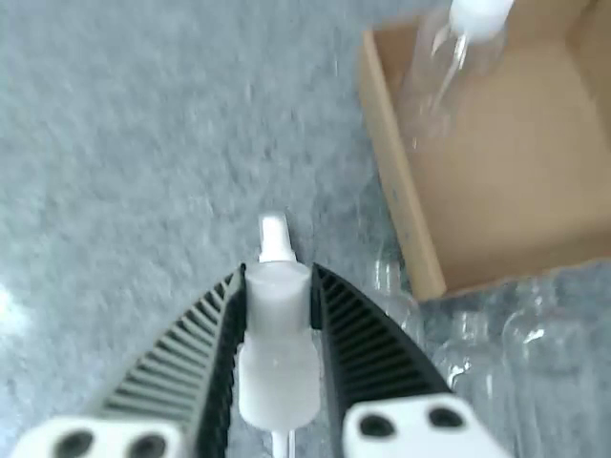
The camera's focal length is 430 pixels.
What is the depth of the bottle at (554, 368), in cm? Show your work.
Physical size ≈ 4.3 cm
Edges: (510, 376), (592, 363)
Size in the image = sqrt((592 - 510)^2 + (376 - 363)^2) = 83 px
Distance = focal length * physical size / size in the image = 430 * 4.3 / 83 = 22.3 cm
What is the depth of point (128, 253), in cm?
26.1
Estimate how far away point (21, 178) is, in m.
0.275
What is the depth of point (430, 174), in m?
0.266
